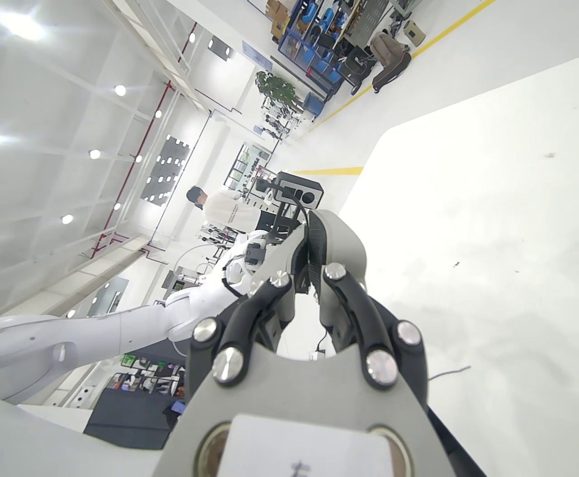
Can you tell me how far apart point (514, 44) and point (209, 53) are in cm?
724.8

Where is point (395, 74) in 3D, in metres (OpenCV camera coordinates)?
(1.047, -1.762, 2.380)

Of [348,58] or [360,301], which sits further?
[348,58]

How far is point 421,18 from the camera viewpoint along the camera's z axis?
2473 millimetres

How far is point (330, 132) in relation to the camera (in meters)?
3.803

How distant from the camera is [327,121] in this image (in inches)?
168.80

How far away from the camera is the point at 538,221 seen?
0.915 ft

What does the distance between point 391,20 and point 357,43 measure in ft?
1.964

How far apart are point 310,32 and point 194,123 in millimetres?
4380

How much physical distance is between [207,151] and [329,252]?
756.6cm

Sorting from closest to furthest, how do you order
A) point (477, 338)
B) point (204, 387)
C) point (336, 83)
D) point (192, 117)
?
point (204, 387) < point (477, 338) < point (336, 83) < point (192, 117)

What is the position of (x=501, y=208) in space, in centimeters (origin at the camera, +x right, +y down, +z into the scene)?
(31.3, -2.3, 32.5)

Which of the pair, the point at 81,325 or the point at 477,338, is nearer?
the point at 477,338

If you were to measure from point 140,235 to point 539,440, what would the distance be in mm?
8327

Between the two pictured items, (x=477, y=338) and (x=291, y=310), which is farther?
(x=477, y=338)

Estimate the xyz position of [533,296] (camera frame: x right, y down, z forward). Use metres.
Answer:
(0.284, 0.091, 0.252)

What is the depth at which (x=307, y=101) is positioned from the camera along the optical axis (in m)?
4.897

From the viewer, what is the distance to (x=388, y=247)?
492 mm

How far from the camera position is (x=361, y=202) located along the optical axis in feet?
2.237

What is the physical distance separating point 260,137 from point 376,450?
747.3 cm

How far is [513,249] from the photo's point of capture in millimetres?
289

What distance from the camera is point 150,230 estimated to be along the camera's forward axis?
646.7 cm

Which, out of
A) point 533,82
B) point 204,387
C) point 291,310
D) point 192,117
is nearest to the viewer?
point 204,387
